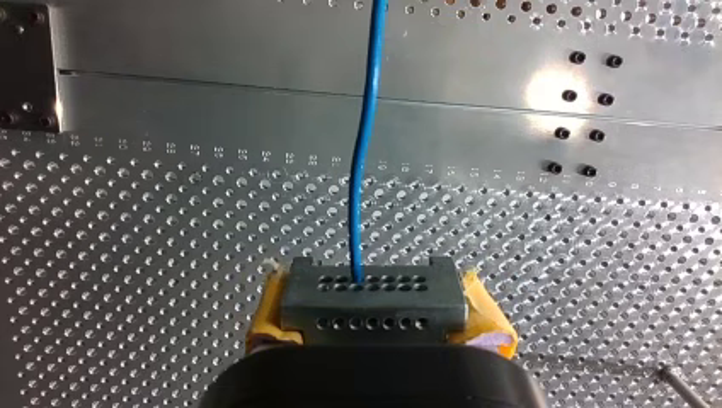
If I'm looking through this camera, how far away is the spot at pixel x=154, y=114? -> about 426 mm
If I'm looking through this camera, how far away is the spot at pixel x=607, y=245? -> about 464 mm
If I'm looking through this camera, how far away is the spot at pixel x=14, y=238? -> about 458 mm
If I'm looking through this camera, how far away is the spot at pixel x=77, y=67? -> about 415 mm
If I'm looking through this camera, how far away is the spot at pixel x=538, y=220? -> about 456 mm
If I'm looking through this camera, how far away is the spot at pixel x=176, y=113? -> about 426 mm
